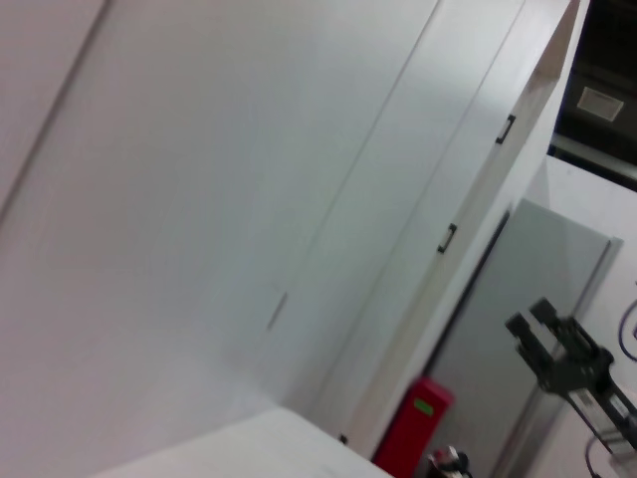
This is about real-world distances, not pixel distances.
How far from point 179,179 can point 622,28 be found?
312.5 cm

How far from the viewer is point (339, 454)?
0.766m

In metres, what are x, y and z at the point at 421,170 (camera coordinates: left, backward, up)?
(-0.159, -0.882, 0.103)

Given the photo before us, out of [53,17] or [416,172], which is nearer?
[53,17]

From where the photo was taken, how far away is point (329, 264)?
2.343ft

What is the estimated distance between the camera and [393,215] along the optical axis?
0.865 metres

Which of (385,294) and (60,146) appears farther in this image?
(385,294)

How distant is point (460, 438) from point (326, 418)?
83.26 inches

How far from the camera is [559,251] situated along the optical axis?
2.222 meters

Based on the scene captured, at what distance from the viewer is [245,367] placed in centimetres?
63.1

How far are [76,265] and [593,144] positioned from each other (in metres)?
3.514

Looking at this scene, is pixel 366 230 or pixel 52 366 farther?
pixel 366 230

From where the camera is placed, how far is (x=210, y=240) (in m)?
0.450

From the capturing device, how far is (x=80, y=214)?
32.0cm

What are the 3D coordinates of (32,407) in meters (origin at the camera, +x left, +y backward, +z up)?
(0.163, -0.358, -0.097)

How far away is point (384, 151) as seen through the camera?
70.2 centimetres

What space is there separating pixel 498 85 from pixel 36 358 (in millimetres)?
922

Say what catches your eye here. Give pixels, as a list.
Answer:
- red box (413, 427)
